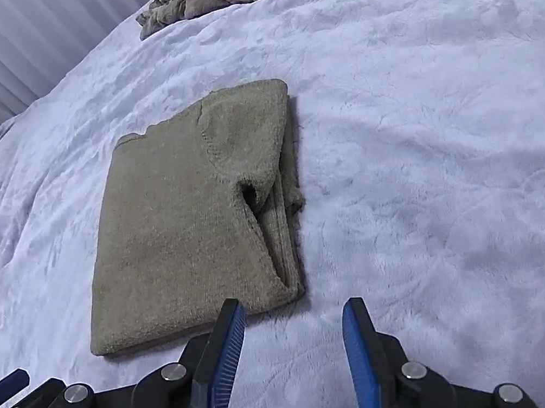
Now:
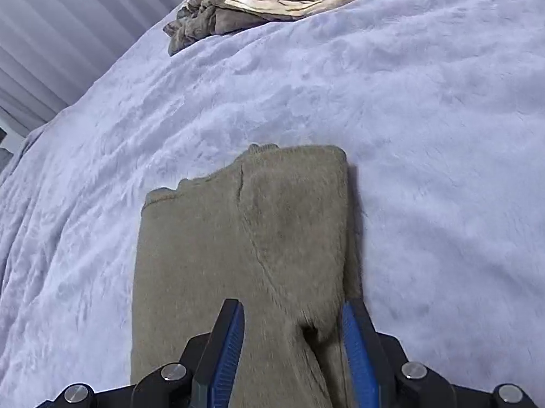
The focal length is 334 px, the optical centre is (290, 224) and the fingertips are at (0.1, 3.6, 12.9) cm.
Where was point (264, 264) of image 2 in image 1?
[215, 163]
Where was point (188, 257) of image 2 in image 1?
[151, 170]
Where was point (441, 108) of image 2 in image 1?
[367, 48]
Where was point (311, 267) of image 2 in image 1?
[252, 155]
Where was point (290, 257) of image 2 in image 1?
[237, 156]
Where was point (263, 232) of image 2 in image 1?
[216, 142]
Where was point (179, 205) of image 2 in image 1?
[146, 141]
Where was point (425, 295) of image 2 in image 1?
[350, 171]
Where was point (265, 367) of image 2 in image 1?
[211, 233]
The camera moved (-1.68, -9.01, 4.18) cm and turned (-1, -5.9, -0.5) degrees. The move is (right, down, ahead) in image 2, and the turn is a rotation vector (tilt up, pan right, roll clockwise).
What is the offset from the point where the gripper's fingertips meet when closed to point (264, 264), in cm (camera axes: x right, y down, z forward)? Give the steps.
Match in image 1: (215, 163)
Lens distortion: small
Corrected for the turn = (215, 163) rotated by (1, 5.9, 0.5) degrees = (251, 158)
Parallax in y = 158 - 264 = -106 px
Pixels from centre = 158 - 224 = -66 px
Depth = (focal length · move down - pixels from centre · move ahead) / parallax = (334 · (-9.01) - (-66) · 4.18) / (-106) = (-3009.34 - (-275.88)) / (-106) = -2733.46 / (-106) = 25.8 cm
Right of the camera = (x - centre x) · depth / focal length = (264 - 290) · 25.8 / 334 = -2.0 cm
Down from the camera = (y - centre y) · depth / focal length = (264 - 224) · 25.8 / 334 = 3.1 cm
From the fingertips = (right, down, depth) - fingertips = (-2.0, 3.1, 25.8) - (0.1, 3.6, 12.9) = (-2.1, -0.5, 12.9) cm
Would closing now pinch that exact spot? no
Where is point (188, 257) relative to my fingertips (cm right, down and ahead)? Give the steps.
Match in image 1: (151, 170)
Lens distortion: small
Corrected for the turn = (151, 170) rotated by (1, 5.9, 0.5) degrees = (190, 165)
Parallax in y = 165 - 257 = -92 px
Pixels from centre = 165 - 224 = -59 px
Depth = (focal length · move down - pixels from centre · move ahead) / parallax = (334 · (-9.01) - (-59) · 4.18) / (-92) = (-3009.34 - (-246.62)) / (-92) = -2762.72 / (-92) = 30.0 cm
Right of the camera ≈ -9.6 cm
Down from the camera ≈ 3.1 cm
From the fingertips = (right, down, depth) - fingertips = (-9.6, 3.1, 30.0) - (0.1, 3.6, 12.9) = (-9.7, -0.5, 17.1) cm
Would closing now pinch that exact spot? no
